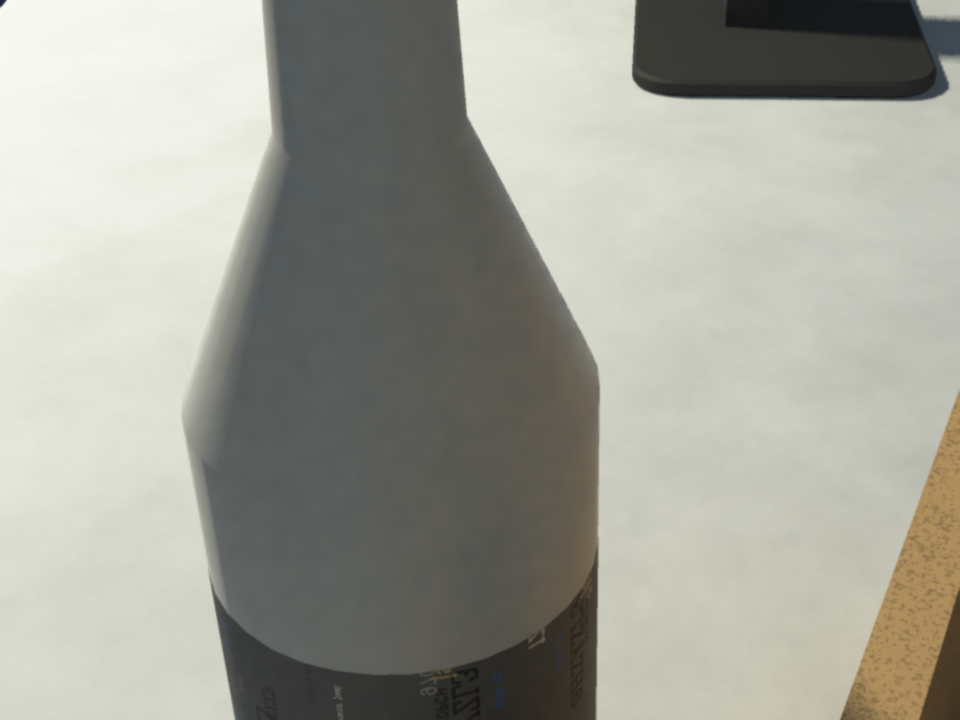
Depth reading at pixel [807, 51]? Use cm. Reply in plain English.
Pixel [807, 51] sits 85.2 cm from the camera.
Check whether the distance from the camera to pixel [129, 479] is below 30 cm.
No
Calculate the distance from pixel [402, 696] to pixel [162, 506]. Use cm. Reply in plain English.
Measured point to point, pixel [402, 696] and pixel [162, 506] are 29.6 cm apart.
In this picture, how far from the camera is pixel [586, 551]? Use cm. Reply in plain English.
From where the picture was taken, pixel [586, 551] is about 27.3 cm away.
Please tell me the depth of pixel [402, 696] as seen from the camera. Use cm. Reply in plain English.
From the viewpoint of this photo, pixel [402, 696] is 26.1 cm away.
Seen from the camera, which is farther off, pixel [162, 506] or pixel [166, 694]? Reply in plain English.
When pixel [162, 506] and pixel [166, 694] are compared by camera distance, the farther is pixel [162, 506].
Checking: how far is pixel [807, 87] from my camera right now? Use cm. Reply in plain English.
In camera coordinates, pixel [807, 87] has a depth of 81.7 cm.
